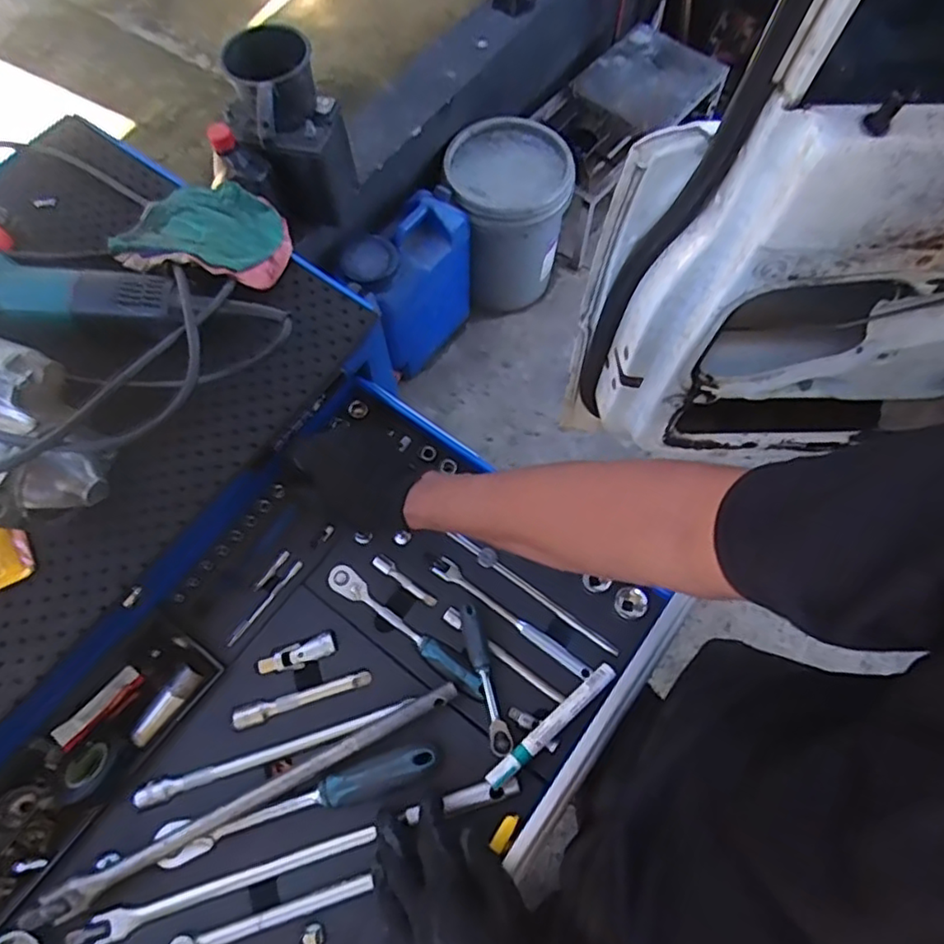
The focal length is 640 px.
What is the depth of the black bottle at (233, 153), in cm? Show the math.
Endpoints: (219, 121), (219, 183)
Actual span ≈ 10.7 cm
Span in the image = 183 − 121 = 62 px
Distance from the camera = focal length × actual span ÷ span in the image = 640 × 10.7 ÷ 62 = 110.5 cm
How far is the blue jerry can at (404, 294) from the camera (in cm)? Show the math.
Endpoints: (363, 294), (467, 216)
Actual span ≈ 30.8 cm
Span in the image = √((467 − 363)² + (294 − 216)²) = 130 px
Distance from the camera = focal length × actual span ÷ span in the image = 640 × 30.8 ÷ 130 = 151.6 cm
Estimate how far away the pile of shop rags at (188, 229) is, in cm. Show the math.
Endpoints: (109, 237), (287, 265)
Actual span ≈ 17.9 cm
Span in the image = √((287 − 109)² + (265 − 237)²) = 180 px
Distance from the camera = focal length × actual span ÷ span in the image = 640 × 17.9 ÷ 180 = 63.6 cm
